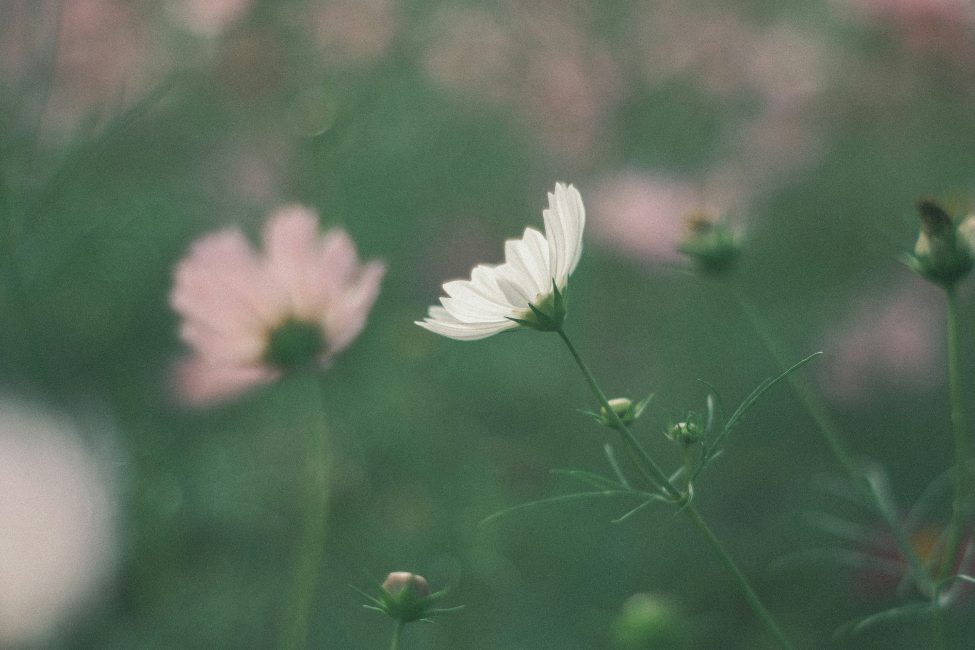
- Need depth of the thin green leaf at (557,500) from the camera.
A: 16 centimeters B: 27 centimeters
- B
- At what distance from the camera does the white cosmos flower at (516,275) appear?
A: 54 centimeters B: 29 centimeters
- B
